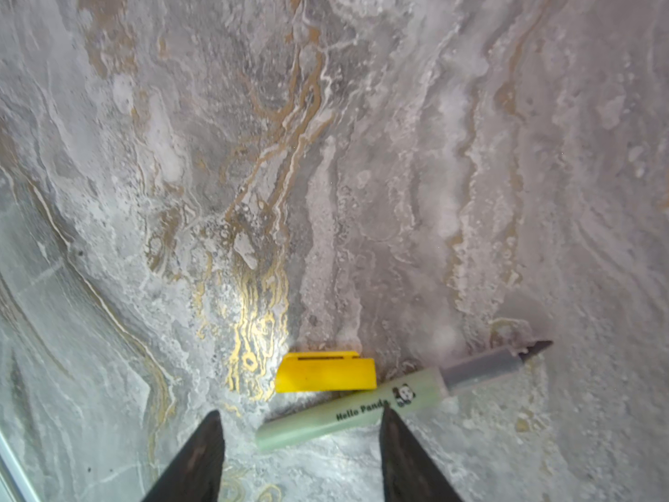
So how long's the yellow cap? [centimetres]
4.1 cm
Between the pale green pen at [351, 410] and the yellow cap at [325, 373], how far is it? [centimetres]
1.7 cm
